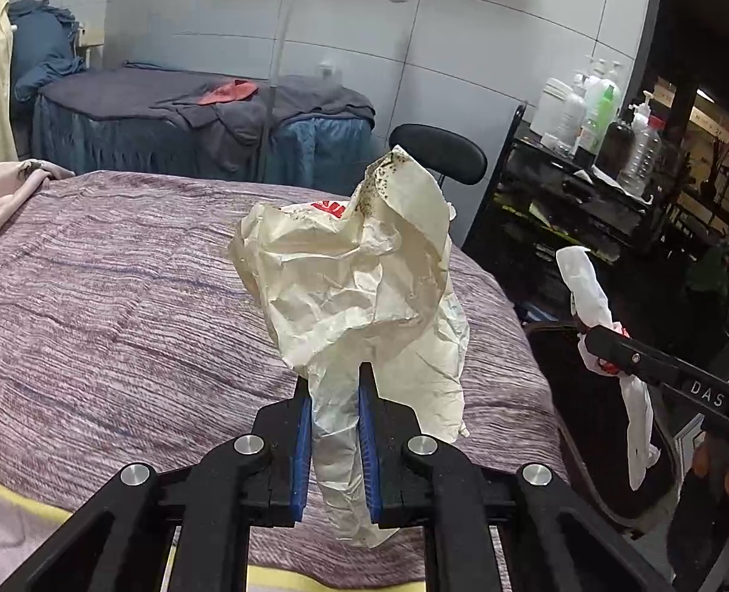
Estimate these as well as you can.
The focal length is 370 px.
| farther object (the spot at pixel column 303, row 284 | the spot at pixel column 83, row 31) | the spot at pixel column 83, row 31 |
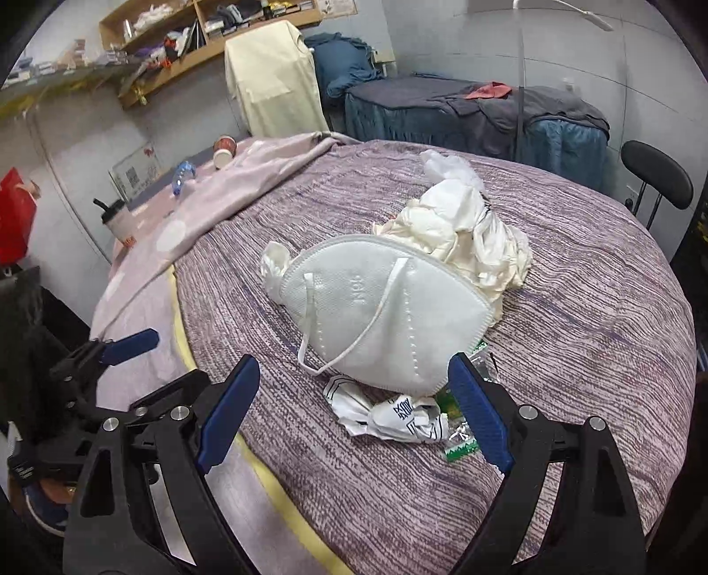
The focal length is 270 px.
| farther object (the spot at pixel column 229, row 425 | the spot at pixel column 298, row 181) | the spot at pixel column 298, row 181 |
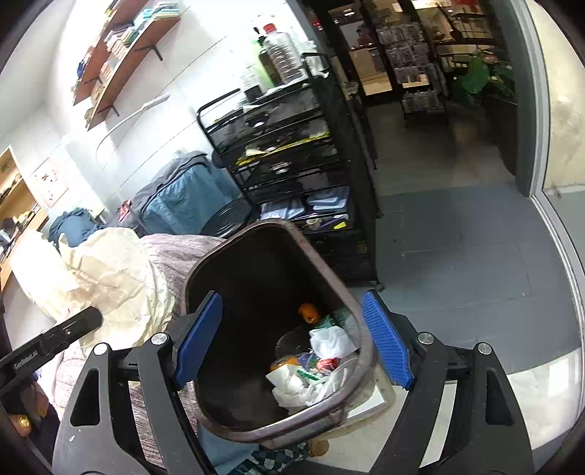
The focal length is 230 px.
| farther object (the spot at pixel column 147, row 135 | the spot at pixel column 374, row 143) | the spot at pixel column 374, row 143 |
